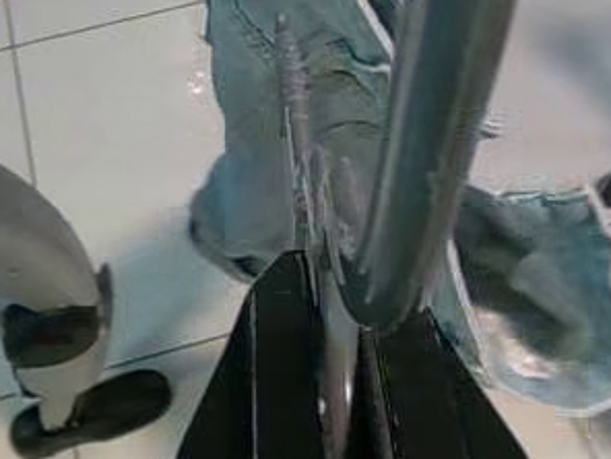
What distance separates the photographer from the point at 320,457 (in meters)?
0.072

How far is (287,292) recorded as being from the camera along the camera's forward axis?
0.285ft

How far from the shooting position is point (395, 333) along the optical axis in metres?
0.080

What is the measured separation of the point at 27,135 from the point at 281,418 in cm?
119.1

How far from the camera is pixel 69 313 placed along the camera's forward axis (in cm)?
58.8

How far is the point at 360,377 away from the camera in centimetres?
7.8

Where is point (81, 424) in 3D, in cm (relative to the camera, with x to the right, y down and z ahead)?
(-23.6, 20.4, 88.4)

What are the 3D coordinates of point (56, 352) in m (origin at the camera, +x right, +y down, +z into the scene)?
(-0.183, 0.089, 0.613)

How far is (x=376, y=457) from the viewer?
0.074m

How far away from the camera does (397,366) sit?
0.257ft

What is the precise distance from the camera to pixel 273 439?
0.240ft

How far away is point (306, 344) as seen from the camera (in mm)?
81

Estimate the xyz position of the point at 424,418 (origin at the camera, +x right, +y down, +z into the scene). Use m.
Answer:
(0.010, 0.016, 0.075)
